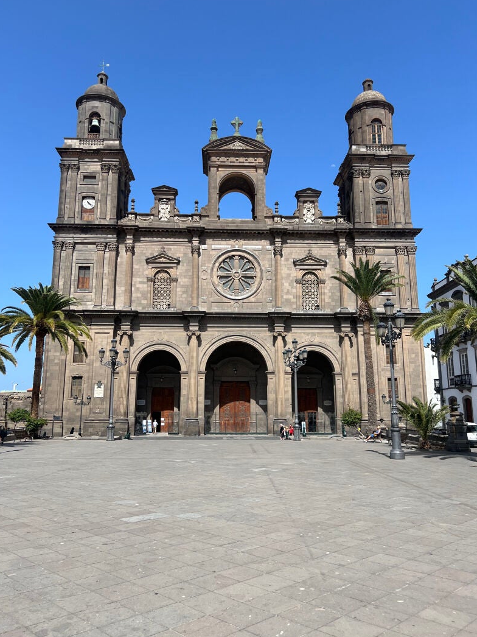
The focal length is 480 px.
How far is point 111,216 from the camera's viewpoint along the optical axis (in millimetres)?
36700

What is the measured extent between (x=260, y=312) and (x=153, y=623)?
31.9 meters

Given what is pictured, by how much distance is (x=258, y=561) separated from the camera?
622 cm

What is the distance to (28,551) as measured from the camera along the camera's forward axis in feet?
21.8

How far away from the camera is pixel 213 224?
124 ft

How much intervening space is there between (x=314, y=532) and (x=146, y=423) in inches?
1167

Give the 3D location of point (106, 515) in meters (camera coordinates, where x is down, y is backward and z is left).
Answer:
(3.61, -8.85, 2.43)

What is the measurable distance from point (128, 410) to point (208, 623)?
30907mm

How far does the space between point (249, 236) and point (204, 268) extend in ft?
14.6

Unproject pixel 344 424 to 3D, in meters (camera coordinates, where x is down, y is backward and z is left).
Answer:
(7.47, -33.98, -7.43)

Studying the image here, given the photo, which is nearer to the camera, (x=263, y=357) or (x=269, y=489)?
(x=269, y=489)

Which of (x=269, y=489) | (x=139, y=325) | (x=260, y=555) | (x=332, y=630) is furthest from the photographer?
(x=139, y=325)

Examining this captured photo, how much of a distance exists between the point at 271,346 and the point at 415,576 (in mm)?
30372

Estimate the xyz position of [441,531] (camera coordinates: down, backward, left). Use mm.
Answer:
(3439, -7806, -3274)

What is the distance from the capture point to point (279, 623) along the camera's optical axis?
14.7ft

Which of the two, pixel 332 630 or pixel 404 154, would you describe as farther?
pixel 404 154

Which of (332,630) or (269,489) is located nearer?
(332,630)

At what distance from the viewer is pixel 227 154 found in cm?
3876

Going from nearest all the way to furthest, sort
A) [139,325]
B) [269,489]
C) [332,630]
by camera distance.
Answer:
1. [332,630]
2. [269,489]
3. [139,325]

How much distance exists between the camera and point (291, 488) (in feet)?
39.4

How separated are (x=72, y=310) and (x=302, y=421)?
19.2 metres

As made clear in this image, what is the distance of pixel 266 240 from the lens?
125 feet

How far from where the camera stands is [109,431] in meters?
29.9
